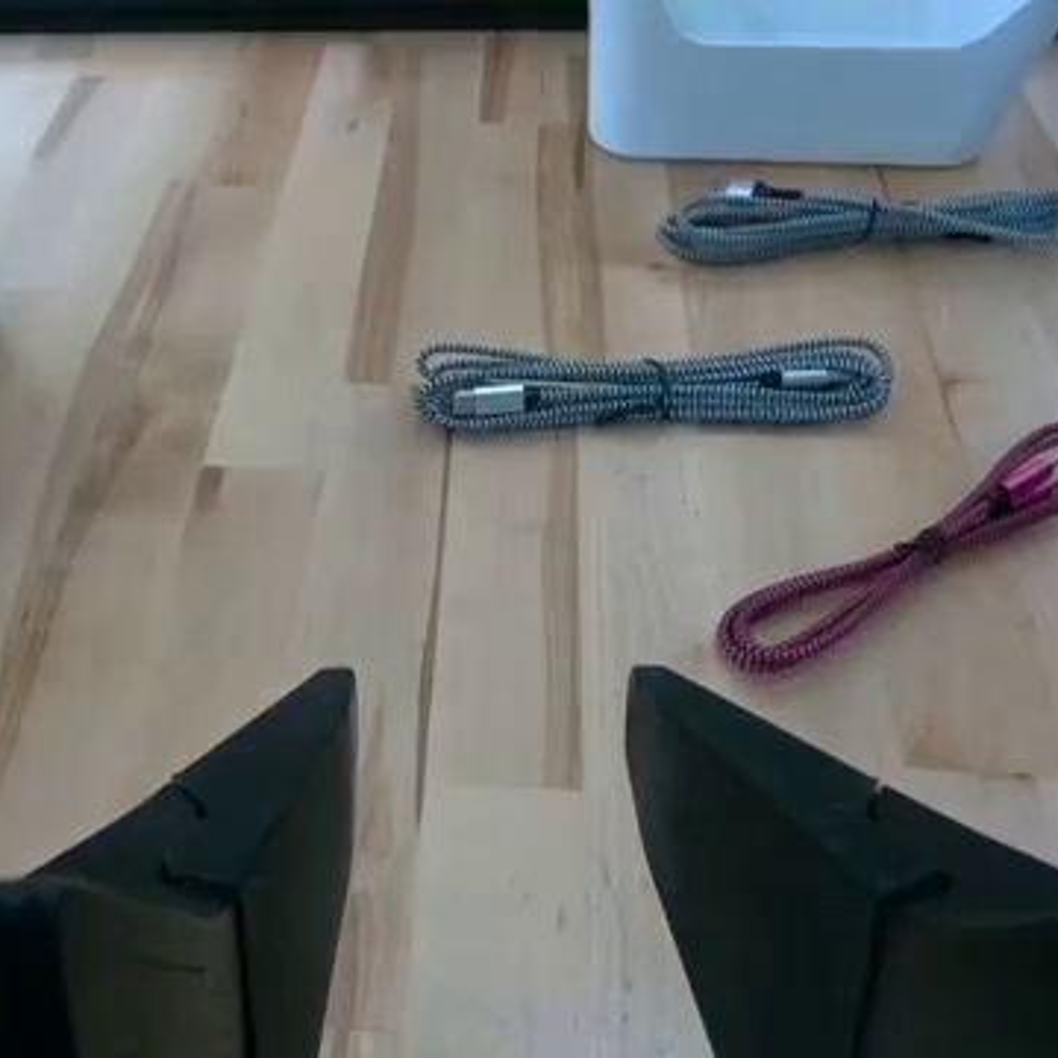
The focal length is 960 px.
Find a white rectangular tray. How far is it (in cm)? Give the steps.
Location: (824, 72)
Opposite edges: (589, 83), (1021, 83)
Size in pixels = 1021 - 589 = 432 px
Actual size: about 18.2 cm
Distance from the camera = focal length * actual size / size in pixels = 960 * 18.2 / 432 = 40.4 cm
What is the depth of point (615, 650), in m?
0.290
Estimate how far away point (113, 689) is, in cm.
29.0
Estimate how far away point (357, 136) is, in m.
0.472
